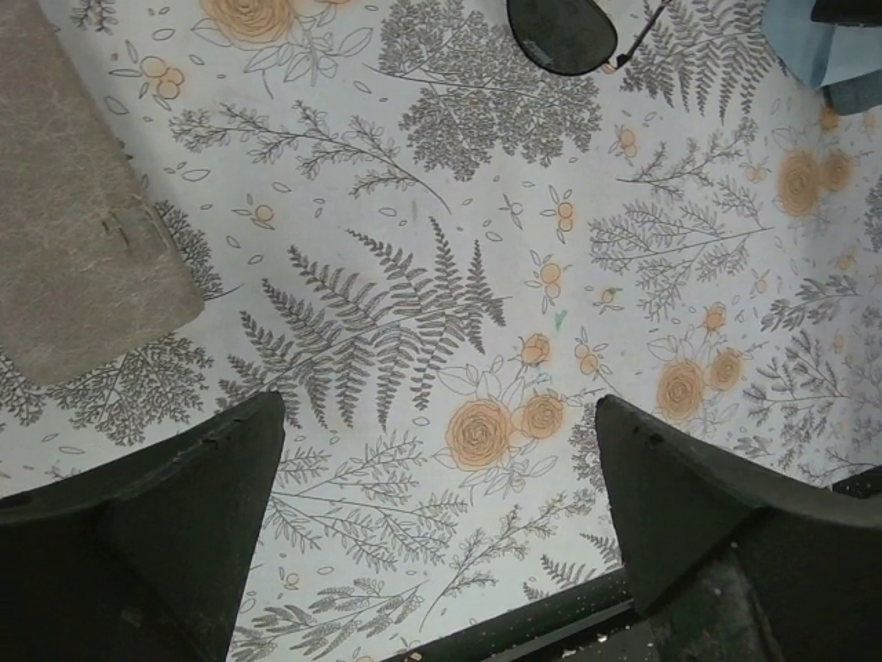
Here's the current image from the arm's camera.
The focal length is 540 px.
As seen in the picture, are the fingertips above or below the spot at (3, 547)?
Above

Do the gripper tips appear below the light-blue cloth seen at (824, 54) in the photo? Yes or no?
Yes

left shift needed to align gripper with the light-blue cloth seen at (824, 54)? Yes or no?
No

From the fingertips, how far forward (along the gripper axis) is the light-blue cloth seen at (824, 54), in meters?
0.282 meters

